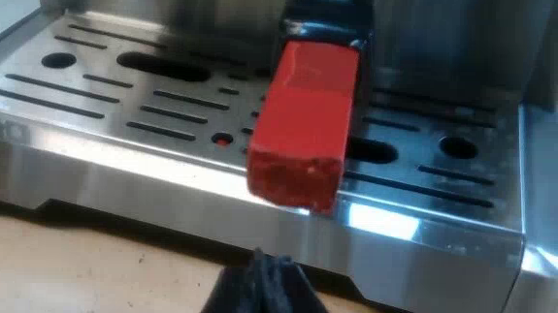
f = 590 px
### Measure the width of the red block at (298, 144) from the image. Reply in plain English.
The red block at (298, 144) has a width of 2.2 cm.

